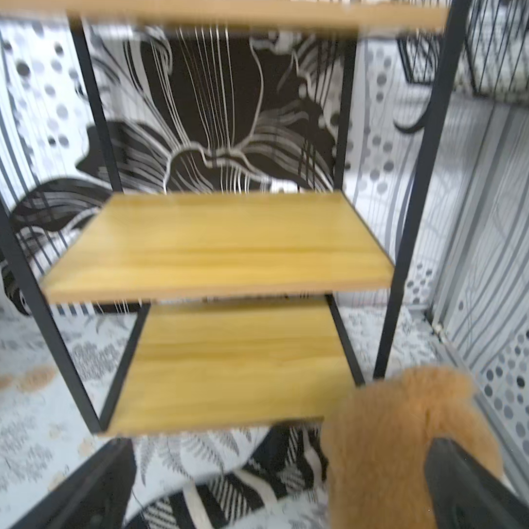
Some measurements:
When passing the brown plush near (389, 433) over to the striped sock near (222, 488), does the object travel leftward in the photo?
yes
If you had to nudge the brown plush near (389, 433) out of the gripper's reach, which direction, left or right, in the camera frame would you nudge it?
right
